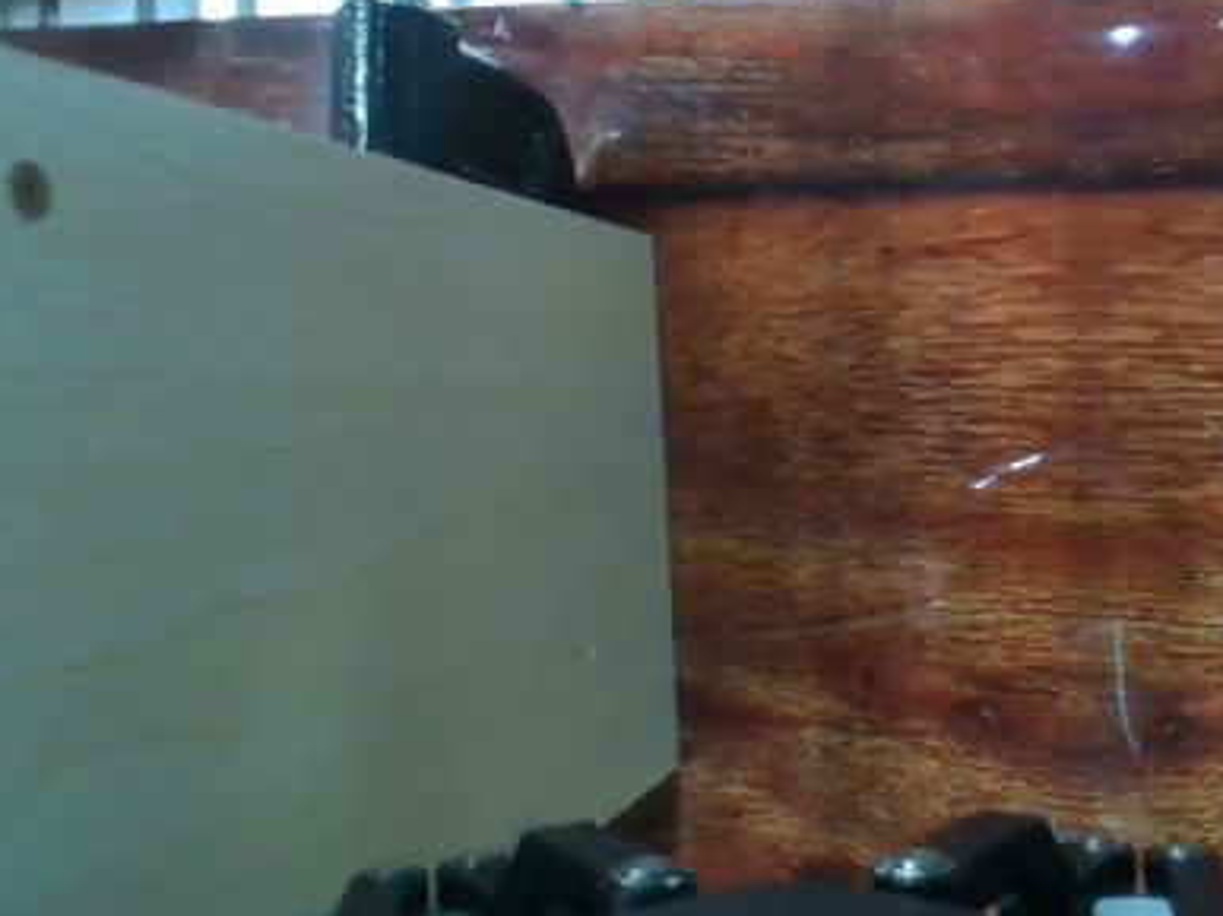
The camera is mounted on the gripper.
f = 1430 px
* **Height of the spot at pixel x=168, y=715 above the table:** 9.1 in
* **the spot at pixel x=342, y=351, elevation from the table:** 7.0 in
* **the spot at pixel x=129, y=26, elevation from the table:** 0.0 in
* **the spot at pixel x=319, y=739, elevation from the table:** 7.5 in
